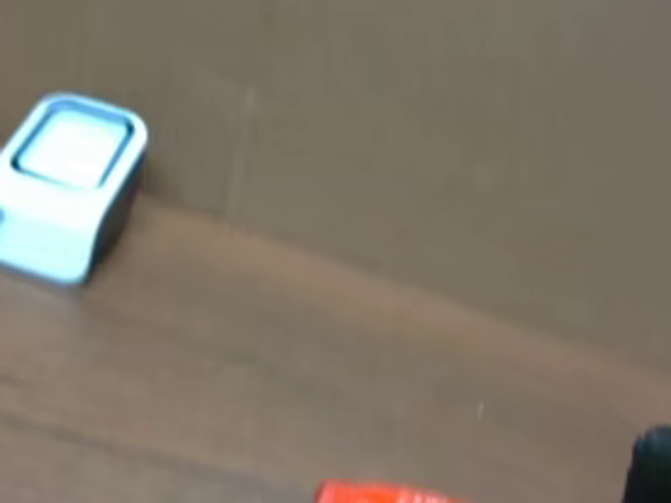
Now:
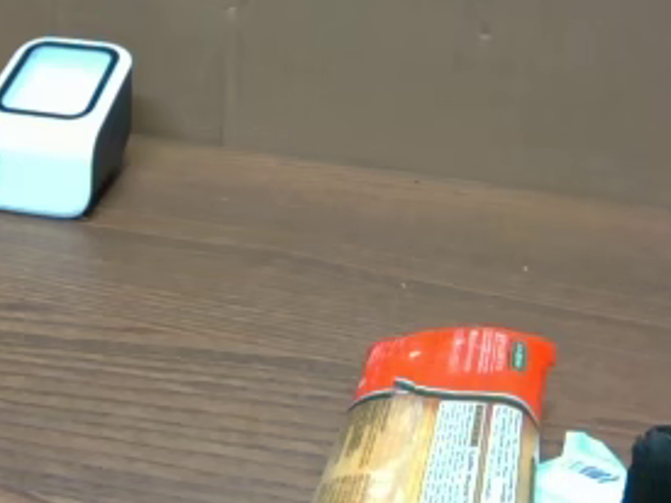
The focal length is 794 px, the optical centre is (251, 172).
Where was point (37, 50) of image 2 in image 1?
[59, 109]
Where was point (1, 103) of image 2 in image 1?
[17, 162]
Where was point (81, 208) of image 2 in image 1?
[78, 277]
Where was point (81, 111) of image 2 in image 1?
[92, 184]
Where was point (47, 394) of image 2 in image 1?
[20, 484]
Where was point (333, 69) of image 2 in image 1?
[336, 170]
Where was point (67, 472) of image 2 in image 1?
out of view
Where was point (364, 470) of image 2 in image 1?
out of view
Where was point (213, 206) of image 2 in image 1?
[201, 289]
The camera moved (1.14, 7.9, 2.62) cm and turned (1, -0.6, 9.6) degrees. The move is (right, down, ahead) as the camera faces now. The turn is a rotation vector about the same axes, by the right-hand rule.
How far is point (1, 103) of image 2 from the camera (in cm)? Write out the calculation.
Same point in image 1: (17, 162)
Lens distortion: small
Corrected for the turn = (17, 162) rotated by (-1, 0.6, -9.6) degrees = (29, 214)
Shift in y = 214 - 103 = 111 px
Pixels from centre = 214 - 172 = 42 px
Depth = (focal length * move down - pixels from centre * move ahead) / shift = (794 * 7.9 - 42 * 2.62) / 111 = (6272.6 - 110.04) / 111 = 6162.56 / 111 = 55.5 cm
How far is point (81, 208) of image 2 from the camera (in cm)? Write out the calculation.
Same point in image 1: (78, 277)
Lens distortion: small
Corrected for the turn = (78, 277) rotated by (-1, 0.6, -9.6) degrees = (107, 318)
Shift in y = 318 - 208 = 110 px
Pixels from centre = 318 - 172 = 146 px
Depth = (focal length * move down - pixels from centre * move ahead) / shift = (794 * 7.9 - 146 * 2.62) / 110 = (6272.6 - 382.52) / 110 = 5890.08 / 110 = 53.5 cm
